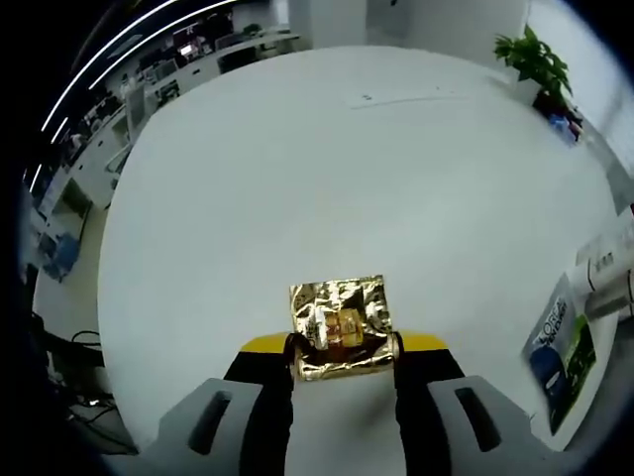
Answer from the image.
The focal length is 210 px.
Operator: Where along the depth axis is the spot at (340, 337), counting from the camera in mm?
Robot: 121
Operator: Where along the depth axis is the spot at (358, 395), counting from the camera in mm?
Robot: 105
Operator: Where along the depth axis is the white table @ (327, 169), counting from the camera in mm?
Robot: 189
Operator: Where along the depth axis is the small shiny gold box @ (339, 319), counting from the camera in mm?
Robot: 126
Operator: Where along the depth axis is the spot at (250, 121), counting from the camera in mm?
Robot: 245
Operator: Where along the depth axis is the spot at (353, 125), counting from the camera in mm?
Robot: 226
